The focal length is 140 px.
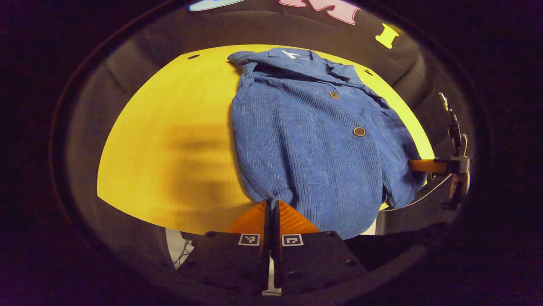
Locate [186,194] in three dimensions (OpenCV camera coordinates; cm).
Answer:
(-11.4, 5.8, 15.0)

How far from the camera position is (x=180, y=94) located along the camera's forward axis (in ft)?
0.758

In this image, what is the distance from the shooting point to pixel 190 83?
0.819 feet

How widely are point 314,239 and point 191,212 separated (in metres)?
0.153

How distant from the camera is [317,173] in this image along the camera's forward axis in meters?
0.164

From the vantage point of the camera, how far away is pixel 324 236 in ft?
0.237

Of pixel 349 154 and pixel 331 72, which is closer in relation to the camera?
pixel 349 154

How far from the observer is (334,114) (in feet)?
0.656

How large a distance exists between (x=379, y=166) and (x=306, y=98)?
0.176 metres

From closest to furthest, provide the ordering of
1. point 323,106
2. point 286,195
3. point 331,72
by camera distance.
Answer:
1. point 286,195
2. point 323,106
3. point 331,72

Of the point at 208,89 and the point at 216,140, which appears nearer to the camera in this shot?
the point at 216,140

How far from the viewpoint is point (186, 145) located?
0.178m

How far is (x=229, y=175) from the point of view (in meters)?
0.167

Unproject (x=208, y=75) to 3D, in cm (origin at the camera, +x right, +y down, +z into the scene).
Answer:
(-16.3, -23.7, 26.5)

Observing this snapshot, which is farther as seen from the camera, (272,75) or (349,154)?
(272,75)

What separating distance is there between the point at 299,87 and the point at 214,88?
17.5 centimetres

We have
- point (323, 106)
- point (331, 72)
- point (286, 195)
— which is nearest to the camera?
point (286, 195)

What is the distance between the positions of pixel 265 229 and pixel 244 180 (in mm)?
81

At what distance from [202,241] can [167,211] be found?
125 millimetres

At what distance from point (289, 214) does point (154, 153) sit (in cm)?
23.1

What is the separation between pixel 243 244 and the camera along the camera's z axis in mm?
68

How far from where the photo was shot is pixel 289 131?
183 mm

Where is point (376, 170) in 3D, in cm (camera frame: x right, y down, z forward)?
(16.3, 2.4, 16.1)
